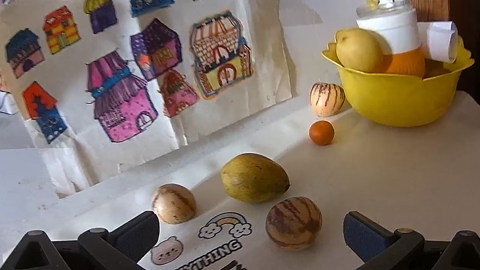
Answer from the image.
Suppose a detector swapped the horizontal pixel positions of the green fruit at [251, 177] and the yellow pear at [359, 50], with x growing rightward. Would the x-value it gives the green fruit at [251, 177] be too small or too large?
too large

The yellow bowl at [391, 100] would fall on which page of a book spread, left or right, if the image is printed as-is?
right

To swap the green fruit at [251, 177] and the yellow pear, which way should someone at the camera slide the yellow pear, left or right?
left

